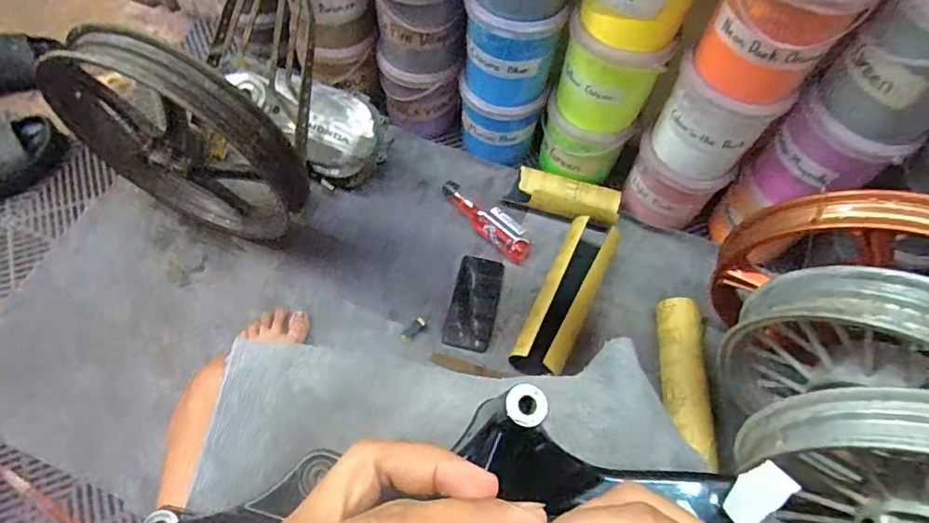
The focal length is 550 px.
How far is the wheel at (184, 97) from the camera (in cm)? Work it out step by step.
Edges: (43, 54), (291, 224)
Real size parallel to the image plane ≈ 44.3 cm
Size in pixels = √((291 − 43)² + (224 − 54)²) = 301 px
Distance = focal length × real size / size in pixels = 550 × 44.3 / 301 = 80.9 cm
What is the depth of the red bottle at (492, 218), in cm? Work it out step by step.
Edges: (445, 183), (529, 255)
Real size parallel to the image plane ≈ 19.9 cm
Size in pixels = √((529 − 445)² + (255 − 183)²) = 111 px
Distance = focal length × real size / size in pixels = 550 × 19.9 / 111 = 98.6 cm
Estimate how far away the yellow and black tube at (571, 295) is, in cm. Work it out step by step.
Edges: (590, 218), (520, 372)
Real size parallel to the image plane ≈ 27.9 cm
Size in pixels = √((590 − 520)² + (372 − 218)²) = 169 px
Distance = focal length × real size / size in pixels = 550 × 27.9 / 169 = 90.8 cm
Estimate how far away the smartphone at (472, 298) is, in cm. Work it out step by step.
Edges: (486, 259), (461, 349)
Real size parallel to the image plane ≈ 16.0 cm
Size in pixels = √((486 − 461)² + (349 − 259)²) = 93 px
Distance = focal length × real size / size in pixels = 550 × 16.0 / 93 = 94.6 cm
